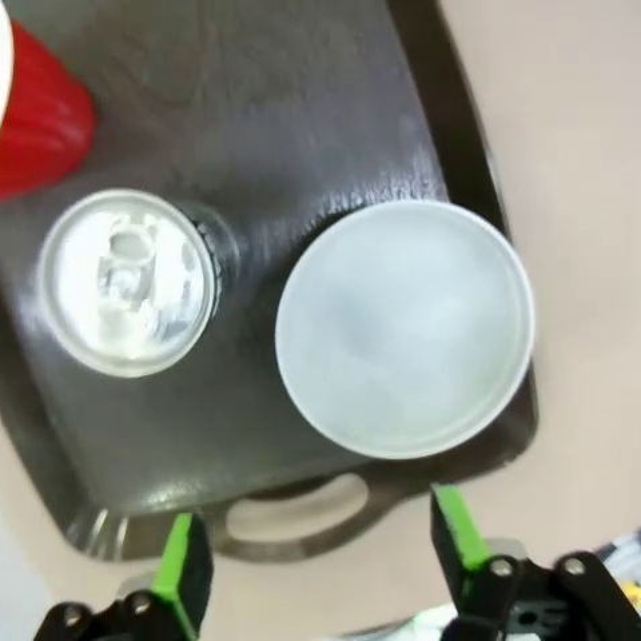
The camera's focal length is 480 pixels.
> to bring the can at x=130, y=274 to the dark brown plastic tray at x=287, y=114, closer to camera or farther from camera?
Farther
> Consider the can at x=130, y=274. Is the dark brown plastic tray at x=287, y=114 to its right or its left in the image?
Right
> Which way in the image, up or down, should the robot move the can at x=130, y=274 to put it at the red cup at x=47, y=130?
Up
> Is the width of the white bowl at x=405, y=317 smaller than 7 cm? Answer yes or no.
No
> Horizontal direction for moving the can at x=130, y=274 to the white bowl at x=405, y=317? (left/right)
Right
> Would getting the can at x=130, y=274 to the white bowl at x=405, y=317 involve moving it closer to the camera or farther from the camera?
Farther
